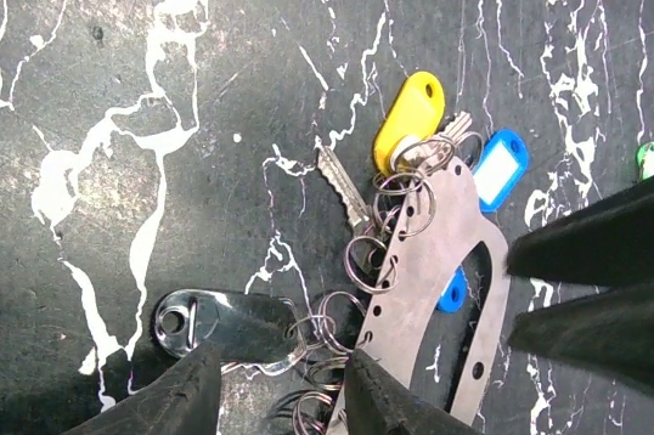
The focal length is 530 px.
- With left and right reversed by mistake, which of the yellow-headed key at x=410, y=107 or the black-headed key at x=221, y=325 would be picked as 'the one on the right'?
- The black-headed key
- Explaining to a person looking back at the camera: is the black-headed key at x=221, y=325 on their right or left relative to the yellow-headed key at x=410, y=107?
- Right
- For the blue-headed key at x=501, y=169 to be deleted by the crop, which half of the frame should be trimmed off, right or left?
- Right
